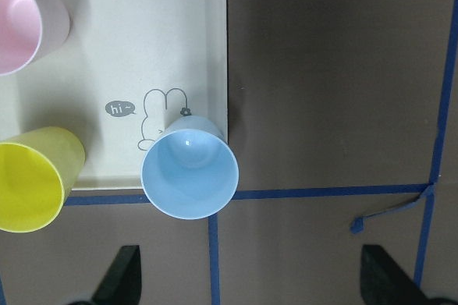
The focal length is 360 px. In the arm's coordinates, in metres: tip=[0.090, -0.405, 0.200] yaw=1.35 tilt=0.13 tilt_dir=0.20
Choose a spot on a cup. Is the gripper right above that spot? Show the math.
Cup: at (26, 172)
Where the gripper would land: (233, 157)
Gap right in the image ≈ -0.187 m
Gap up in the image ≈ -0.024 m
Image right, in the arm's axes = (cos(yaw), sin(yaw)) = (cos(1.35), sin(1.35)) = (0.219, 0.976)
Image up, in the arm's axes = (-sin(yaw), cos(yaw)) = (-0.976, 0.219)
Move = gap right × image right + gap up × image up = -0.187 × (0.219, 0.976) + (-0.024) × (-0.976, 0.219) = (-0.018, -0.188) m
Target = tip + move = (0.090, -0.405) + (-0.018, -0.188) = (0.072, -0.593) m
Length of the move = √((-0.018)² + (-0.188)²) = 0.189 m
Lined up (within 0.02 m)? 0.189 ≥ 0.02, so no
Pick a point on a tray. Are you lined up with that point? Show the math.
Tray: at (140, 64)
Where the gripper would land: (233, 157)
Gap right in the image ≈ -0.082 m
Gap up in the image ≈ 0.070 m
Image right, in the arm's axes = (cos(yaw), sin(yaw)) = (cos(1.35), sin(1.35)) = (0.219, 0.976)
Image up, in the arm's axes = (-sin(yaw), cos(yaw)) = (-0.976, 0.219)
Move = gap right × image right + gap up × image up = -0.082 × (0.219, 0.976) + 0.070 × (-0.976, 0.219) = (-0.086, -0.065) m
Target = tip + move = (0.090, -0.405) + (-0.086, -0.065) = (0.004, -0.470) m
Length of the move = √((-0.086)² + (-0.065)²) = 0.108 m
Lined up (within 0.02 m)? 0.108 ≥ 0.02, so no
